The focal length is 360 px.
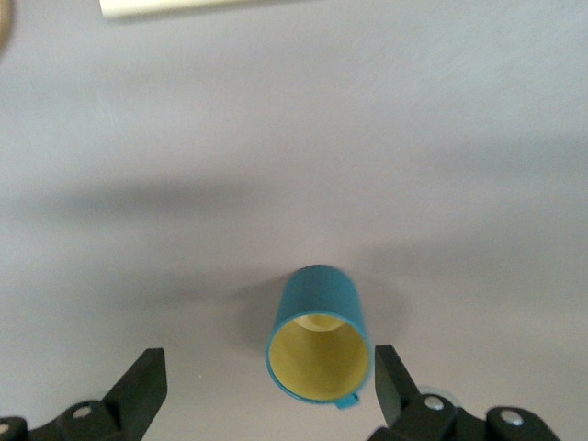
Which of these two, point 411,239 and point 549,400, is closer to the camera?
point 411,239

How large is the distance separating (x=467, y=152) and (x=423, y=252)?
9.8cm

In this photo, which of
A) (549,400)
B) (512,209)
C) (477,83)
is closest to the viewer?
(477,83)

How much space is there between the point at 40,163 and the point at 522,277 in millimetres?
468

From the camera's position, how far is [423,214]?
0.325 m

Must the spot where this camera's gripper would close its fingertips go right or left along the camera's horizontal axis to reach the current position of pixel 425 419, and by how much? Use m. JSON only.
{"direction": "right", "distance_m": 0.047}

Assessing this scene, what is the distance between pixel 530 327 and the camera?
0.346 m

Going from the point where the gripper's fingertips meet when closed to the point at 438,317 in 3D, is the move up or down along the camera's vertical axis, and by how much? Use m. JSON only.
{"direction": "down", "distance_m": 0.035}

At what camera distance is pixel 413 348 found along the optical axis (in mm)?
363

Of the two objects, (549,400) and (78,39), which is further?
(549,400)

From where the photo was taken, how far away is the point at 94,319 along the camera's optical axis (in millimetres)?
378

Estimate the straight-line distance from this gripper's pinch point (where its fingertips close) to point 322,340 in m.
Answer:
0.174

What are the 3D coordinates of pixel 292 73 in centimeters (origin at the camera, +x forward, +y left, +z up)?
(30.0, 0.3, 12.6)

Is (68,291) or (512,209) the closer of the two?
(512,209)

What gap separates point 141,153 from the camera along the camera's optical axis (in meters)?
0.324

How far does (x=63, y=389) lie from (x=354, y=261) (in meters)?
0.366

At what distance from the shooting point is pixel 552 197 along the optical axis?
12.25 inches

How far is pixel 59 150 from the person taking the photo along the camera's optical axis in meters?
0.329

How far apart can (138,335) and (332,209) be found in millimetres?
248

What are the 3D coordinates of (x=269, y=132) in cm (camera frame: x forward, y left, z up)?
(31.5, 2.4, 7.9)

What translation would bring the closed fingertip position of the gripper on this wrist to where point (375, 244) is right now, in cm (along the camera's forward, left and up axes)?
(17.3, -8.5, 3.8)

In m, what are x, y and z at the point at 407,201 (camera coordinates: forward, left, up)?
(0.323, -0.101, 0.018)

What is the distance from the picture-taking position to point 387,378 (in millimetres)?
129

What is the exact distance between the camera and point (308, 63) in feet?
0.975

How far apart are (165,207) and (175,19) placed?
0.162m

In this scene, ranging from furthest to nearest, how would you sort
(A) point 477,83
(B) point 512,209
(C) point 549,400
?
(C) point 549,400, (B) point 512,209, (A) point 477,83

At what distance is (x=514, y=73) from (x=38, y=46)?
0.402m
